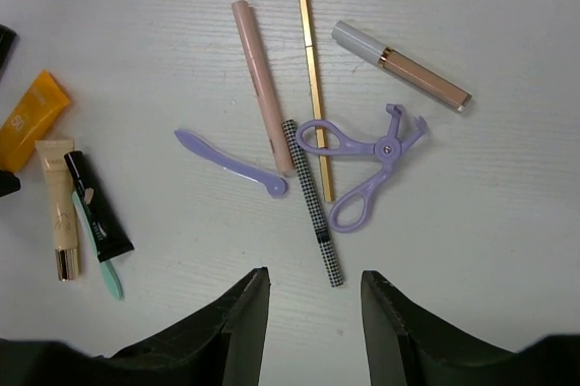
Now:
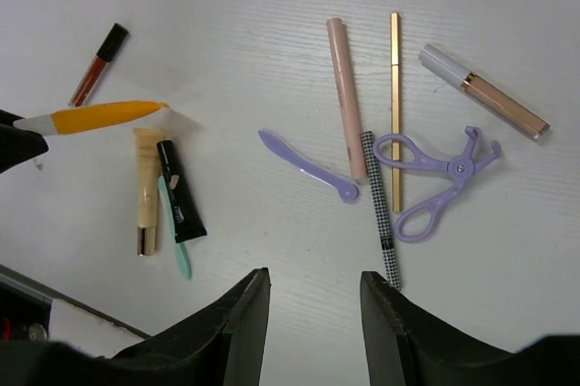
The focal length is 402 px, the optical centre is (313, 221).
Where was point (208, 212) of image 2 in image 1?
[131, 225]
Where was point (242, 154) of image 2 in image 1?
[160, 158]
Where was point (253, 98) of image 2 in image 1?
[164, 95]
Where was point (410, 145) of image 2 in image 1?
[334, 130]
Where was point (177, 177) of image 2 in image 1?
[91, 190]
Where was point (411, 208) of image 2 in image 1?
[344, 196]
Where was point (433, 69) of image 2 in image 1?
[348, 47]
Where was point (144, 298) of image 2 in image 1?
[75, 325]
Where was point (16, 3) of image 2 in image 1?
out of view
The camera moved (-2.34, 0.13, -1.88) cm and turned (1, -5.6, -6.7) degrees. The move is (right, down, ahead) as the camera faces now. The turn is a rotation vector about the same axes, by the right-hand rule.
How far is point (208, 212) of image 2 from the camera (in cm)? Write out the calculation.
In image 1: (131, 225)
Lens distortion: small
Corrected for the turn = (131, 225) rotated by (-1, 5.6, 6.7) degrees = (177, 214)
Disparity in x = 177 - 208 = -31 px
Pixels from centre = 177 - 313 = -136 px
Depth = (focal length * move right - pixels from centre * move ahead) / disparity = (402 * (-2.34) - (-136) * (-1.88)) / (-31) = (-940.68 - 255.68) / (-31) = -1196.36 / (-31) = 38.6 cm
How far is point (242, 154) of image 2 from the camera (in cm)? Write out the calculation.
In image 1: (160, 158)
Lens distortion: small
Corrected for the turn = (160, 158) rotated by (-1, 5.6, 6.7) degrees = (211, 152)
Disparity in x = 211 - 242 = -31 px
Pixels from centre = 211 - 313 = -102 px
Depth = (focal length * move right - pixels from centre * move ahead) / disparity = (402 * (-2.34) - (-102) * (-1.88)) / (-31) = (-940.68 - 191.76) / (-31) = -1132.44 / (-31) = 36.5 cm
